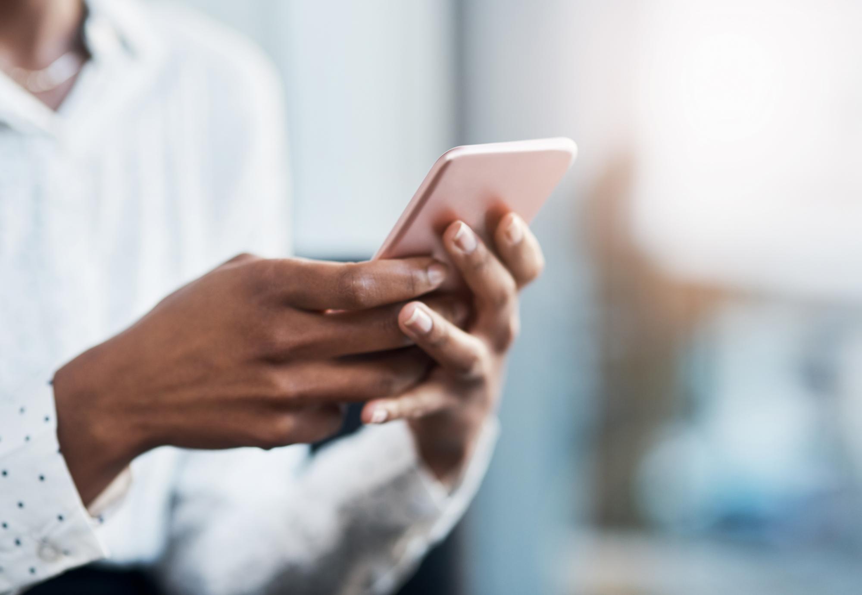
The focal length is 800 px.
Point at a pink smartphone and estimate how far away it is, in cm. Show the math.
Pixel: (479, 192)
Edges: (374, 256), (574, 144)
Apparent size = sqrt((574 - 374)^2 + (256 - 144)^2) = 229 px
True size: about 9.5 cm
Depth = focal length * true size / apparent size = 800 * 9.5 / 229 = 33.2 cm
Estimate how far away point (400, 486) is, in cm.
47.5
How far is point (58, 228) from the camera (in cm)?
46.1
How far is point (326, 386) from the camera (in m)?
0.347
